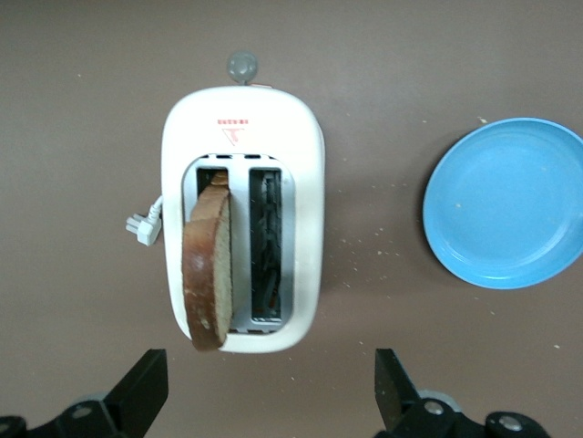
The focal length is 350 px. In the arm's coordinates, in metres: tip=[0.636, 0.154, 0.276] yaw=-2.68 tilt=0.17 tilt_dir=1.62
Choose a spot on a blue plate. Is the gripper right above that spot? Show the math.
Blue plate: pixel (503, 204)
Going straight down, the gripper lands at: (292, 264)
Error right in the picture ≈ 0.241 m
Error up in the picture ≈ 0.014 m
Picture right, in the arm's axes = (cos(yaw), sin(yaw)) = (cos(-2.68), sin(-2.68)) = (-0.895, -0.445)
Picture up, in the arm's axes = (-sin(yaw), cos(yaw)) = (0.445, -0.895)
Move = error right * picture right + error up * picture up = 0.241 * (-0.895, -0.445) + 0.014 * (0.445, -0.895) = (-0.209, -0.120) m
New position = tip + move = (0.636, 0.154) + (-0.209, -0.120) = (0.427, 0.034) m
Distance to move = sqrt((-0.209)^2 + (-0.120)^2) = 0.241 m
Lined up (within 0.02 m)? 0.241 >= 0.02, so no
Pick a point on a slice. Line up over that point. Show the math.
Slice: pixel (207, 232)
Going straight down, the gripper lands at: (292, 264)
Error right in the picture ≈ -0.047 m
Error up in the picture ≈ 0.043 m
Picture right, in the arm's axes = (cos(yaw), sin(yaw)) = (cos(-2.68), sin(-2.68)) = (-0.895, -0.445)
Picture up, in the arm's axes = (-sin(yaw), cos(yaw)) = (0.445, -0.895)
Move = error right * picture right + error up * picture up = -0.047 * (-0.895, -0.445) + 0.043 * (0.445, -0.895) = (0.061, -0.018) m
New position = tip + move = (0.636, 0.154) + (0.061, -0.018) = (0.697, 0.136) m
Distance to move = sqrt(0.061^2 + (-0.018)^2) = 0.064 m
Lined up already (within 0.02 m)? 0.064 >= 0.02, so no
